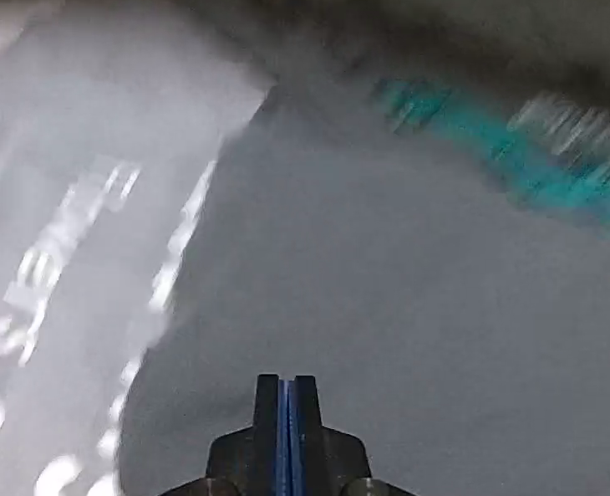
**Question:** How far is the point at <30, 279> from me, looking through this camera in cm? Just the number.
**Answer:** 15.8

**Question:** Depth ordering question: the point at <217, 239> in front of the point at <294, 341> relative to the camera? Write 1 for yes and 0 for no.
**Answer:** 0

**Question:** In the actual world, the point at <294, 341> is how far from the point at <186, 302> in cm? Just the number.
**Answer:** 3.8

**Question:** Distance of the point at <30, 279> relative to the point at <217, 239> in cm? Just the number.
**Answer:** 7.1

**Question:** Guess how far the point at <186, 302> is from the lens. Answer in cm. Just the number.
**Answer:** 16.6

